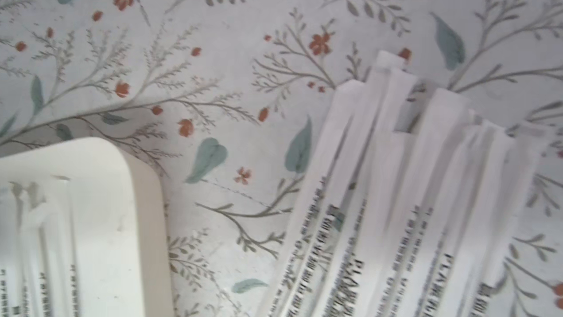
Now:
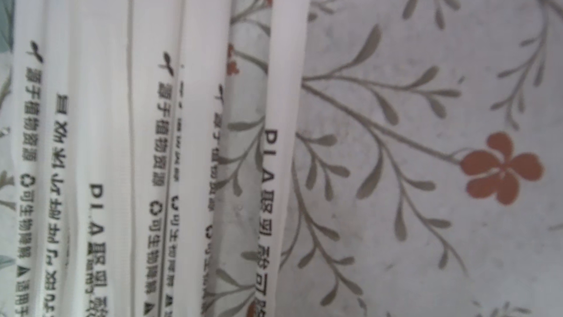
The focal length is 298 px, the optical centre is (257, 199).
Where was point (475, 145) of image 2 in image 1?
[562, 279]
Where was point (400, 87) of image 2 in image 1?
[521, 240]
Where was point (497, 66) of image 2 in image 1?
out of view
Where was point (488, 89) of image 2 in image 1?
out of view
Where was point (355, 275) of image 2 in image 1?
out of view
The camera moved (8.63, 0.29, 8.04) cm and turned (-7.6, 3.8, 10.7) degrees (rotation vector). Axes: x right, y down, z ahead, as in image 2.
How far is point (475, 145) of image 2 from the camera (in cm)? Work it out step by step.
In image 1: (562, 279)
Lens distortion: small
With the camera's turn undone = (562, 279) rotated by (7.6, -3.8, -10.7) degrees = (526, 183)
Shift in x = 526 - 475 = 51 px
Pixels from centre = 526 - 257 = 269 px
Depth = (focal length * move right - pixels from centre * move ahead) / shift = (298 * 8.63 - 269 * 8.04) / 51 = (2571.74 - 2162.76) / 51 = 408.98 / 51 = 8.0 cm
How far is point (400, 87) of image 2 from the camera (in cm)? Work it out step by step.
In image 1: (521, 240)
Lens distortion: small, but non-square pixels can throw off triangulation
Estimated depth: about 8.1 cm
